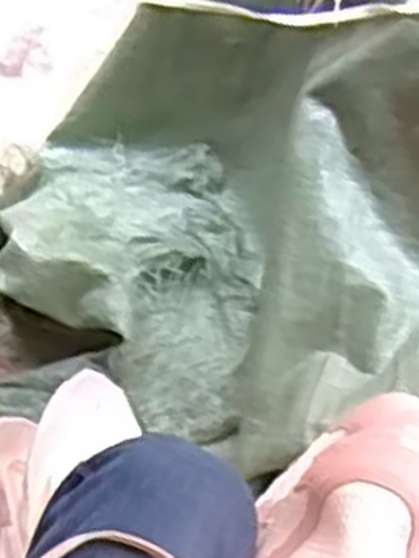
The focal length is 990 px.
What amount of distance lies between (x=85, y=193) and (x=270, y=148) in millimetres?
181

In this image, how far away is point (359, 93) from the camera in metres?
0.84

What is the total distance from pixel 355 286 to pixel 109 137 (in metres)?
0.31

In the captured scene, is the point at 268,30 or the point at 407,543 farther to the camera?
the point at 268,30

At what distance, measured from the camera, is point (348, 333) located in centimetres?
84.7

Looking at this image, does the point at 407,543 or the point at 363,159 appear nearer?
the point at 407,543

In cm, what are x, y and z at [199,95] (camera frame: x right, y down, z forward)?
(-0.8, -17.3, 98.1)

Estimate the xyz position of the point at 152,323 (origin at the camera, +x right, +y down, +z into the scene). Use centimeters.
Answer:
(-5.3, 4.2, 92.9)

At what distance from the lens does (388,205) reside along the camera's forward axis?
33.91 inches

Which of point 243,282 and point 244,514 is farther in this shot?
point 243,282

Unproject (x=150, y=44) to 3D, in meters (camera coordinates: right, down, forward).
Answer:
(-0.052, -0.212, 0.957)

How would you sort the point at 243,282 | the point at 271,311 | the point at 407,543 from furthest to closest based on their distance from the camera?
the point at 243,282 → the point at 271,311 → the point at 407,543

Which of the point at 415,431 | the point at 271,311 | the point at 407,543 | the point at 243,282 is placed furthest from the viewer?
the point at 243,282

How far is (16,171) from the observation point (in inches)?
39.47

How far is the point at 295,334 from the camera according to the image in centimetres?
85.3

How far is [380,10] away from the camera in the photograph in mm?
819

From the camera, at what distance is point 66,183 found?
0.98m

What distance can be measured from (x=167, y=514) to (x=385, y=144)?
1.556 feet

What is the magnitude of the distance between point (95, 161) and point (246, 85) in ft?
0.55

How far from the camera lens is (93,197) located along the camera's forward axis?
3.172 ft

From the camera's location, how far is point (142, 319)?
0.93m

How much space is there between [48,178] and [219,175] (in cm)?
16.6

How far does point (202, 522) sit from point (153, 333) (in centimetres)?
46.9
